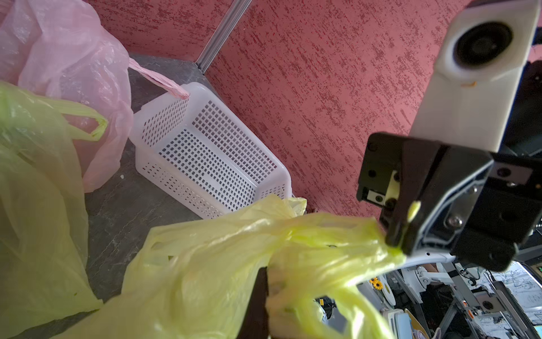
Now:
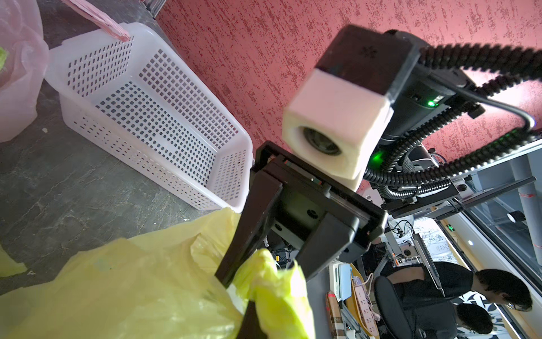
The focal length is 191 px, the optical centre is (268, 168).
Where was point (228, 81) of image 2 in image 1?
[265, 119]
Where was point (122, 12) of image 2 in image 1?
[180, 73]
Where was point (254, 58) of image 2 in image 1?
[289, 96]
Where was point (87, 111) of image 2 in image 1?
[153, 158]
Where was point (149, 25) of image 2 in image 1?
[200, 81]
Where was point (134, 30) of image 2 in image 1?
[191, 89]
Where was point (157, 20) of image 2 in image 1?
[206, 75]
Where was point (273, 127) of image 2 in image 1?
[310, 159]
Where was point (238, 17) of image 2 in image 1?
[274, 64]
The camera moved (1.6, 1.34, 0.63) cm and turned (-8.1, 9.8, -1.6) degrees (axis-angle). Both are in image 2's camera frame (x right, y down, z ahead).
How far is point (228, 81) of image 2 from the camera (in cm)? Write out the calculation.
Same point in image 1: (265, 119)
Lens distortion: small, but non-square pixels can throw off triangulation
Estimated depth ≈ 71.4 cm
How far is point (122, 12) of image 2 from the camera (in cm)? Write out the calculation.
Same point in image 1: (180, 73)
Lens distortion: small, but non-square pixels can throw off triangulation
Estimated depth ≈ 50.1 cm
